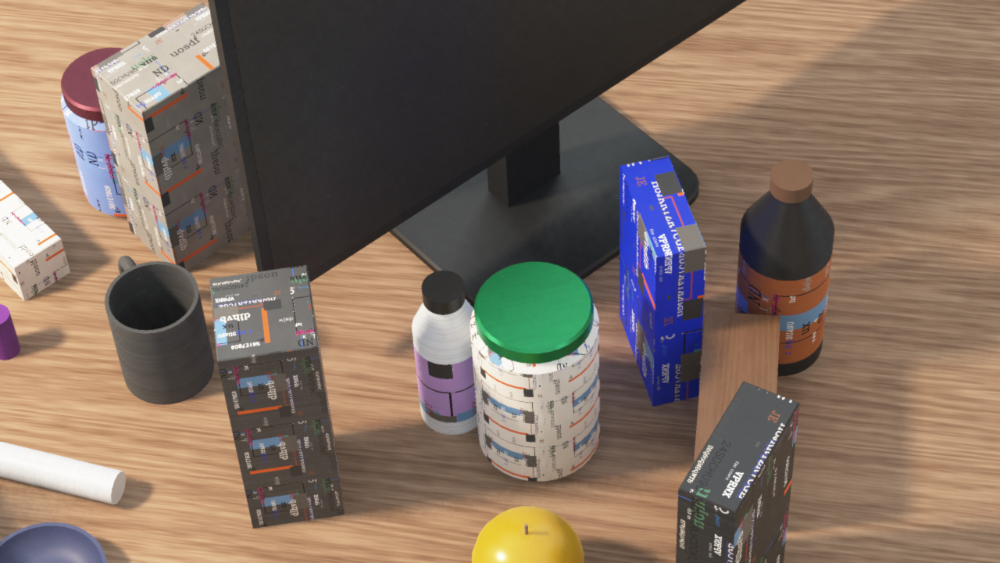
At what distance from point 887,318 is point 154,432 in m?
0.561

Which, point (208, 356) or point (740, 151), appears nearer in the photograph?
point (208, 356)

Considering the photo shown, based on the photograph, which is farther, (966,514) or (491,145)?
(491,145)

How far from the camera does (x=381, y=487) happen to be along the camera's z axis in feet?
5.436

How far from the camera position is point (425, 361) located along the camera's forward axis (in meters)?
1.628

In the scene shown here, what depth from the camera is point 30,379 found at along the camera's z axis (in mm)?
1734

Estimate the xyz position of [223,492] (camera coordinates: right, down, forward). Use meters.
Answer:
(-0.201, 0.153, 1.660)

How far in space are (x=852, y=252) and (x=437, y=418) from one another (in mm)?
362

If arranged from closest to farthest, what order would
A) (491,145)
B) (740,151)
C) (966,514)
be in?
(966,514), (491,145), (740,151)

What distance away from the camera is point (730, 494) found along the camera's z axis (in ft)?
4.636

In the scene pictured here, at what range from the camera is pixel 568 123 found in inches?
73.79

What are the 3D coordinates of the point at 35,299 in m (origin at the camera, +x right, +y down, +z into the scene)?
(-0.364, 0.014, 1.786)

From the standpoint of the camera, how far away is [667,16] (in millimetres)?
1789

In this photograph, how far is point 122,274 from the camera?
1.687 meters

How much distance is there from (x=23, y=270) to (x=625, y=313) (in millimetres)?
466

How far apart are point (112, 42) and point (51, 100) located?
0.082 metres

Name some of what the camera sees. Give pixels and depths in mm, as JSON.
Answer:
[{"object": "bottle", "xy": [444, 355], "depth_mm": 1613}]

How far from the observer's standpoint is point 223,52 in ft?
4.812
